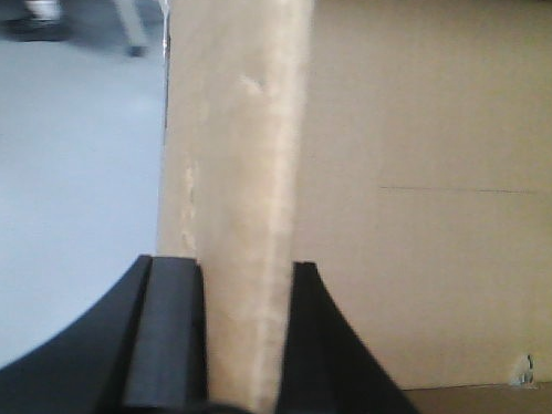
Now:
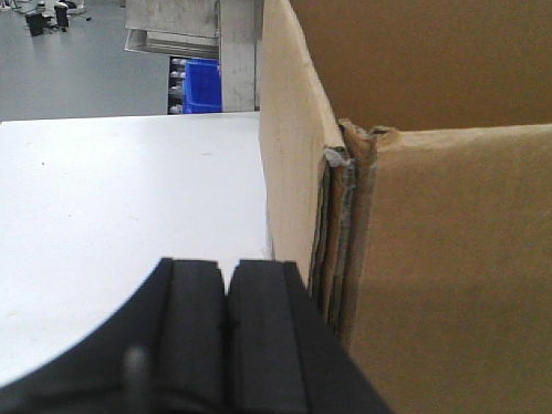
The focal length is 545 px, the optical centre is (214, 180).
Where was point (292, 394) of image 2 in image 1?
on the gripper
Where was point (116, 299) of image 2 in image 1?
[37, 258]
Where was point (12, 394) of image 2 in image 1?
on the gripper
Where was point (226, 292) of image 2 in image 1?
on the gripper
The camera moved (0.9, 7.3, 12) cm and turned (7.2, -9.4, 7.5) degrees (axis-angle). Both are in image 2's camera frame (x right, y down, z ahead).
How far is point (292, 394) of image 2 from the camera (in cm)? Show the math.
In image 1: it moves with the camera, so can't triangulate
Depth by eye ~ 7.5 cm
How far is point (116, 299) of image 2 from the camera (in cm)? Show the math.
In image 1: (37, 258)
Lens distortion: small
Corrected for the turn = (37, 258) rotated by (-7.2, 9.4, -7.5) degrees = (144, 342)
Parallax in y = 342 - 299 = 43 px
Pixels from centre = 342 - 180 = 162 px
Depth = (focal length * move down - pixels from centre * move ahead) / parallax = (545 * 7.3 - 162 * 12) / 43 = (3978.5 - 1944) / 43 = 2034.5 / 43 = 47.3 cm
